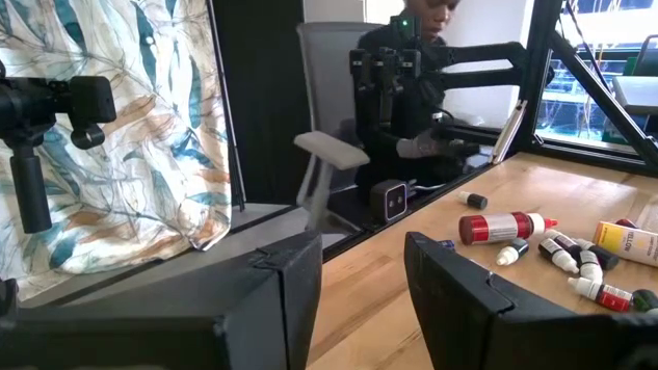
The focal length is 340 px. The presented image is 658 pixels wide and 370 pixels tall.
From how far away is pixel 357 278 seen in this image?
37.2cm

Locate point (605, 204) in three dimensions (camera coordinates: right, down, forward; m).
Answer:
(0.412, 0.029, 0.488)

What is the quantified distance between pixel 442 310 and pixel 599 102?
70.2cm

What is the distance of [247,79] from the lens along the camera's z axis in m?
1.578

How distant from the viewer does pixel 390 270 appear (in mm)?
380

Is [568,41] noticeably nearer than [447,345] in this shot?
No

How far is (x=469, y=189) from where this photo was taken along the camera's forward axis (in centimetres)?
55.9

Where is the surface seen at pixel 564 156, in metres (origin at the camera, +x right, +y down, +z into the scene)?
(0.471, -0.057, 0.658)

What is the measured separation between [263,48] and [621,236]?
1490 millimetres

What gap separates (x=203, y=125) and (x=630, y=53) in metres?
3.244

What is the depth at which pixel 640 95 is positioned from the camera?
2.808 feet

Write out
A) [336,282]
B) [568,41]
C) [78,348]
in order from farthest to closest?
[568,41], [336,282], [78,348]

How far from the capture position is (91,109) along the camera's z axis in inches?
15.82

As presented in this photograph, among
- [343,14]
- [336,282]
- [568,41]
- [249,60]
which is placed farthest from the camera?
[343,14]

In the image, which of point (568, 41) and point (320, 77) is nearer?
point (568, 41)

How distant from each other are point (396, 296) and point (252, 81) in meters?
1.438

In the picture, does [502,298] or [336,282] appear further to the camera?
[336,282]

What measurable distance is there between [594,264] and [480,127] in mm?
520

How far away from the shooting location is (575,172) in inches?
23.64

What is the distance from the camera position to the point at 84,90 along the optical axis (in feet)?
1.294

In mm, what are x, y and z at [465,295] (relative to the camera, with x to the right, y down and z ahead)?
(27, 22, 66)

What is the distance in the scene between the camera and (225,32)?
1514 mm

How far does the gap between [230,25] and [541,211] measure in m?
1.473
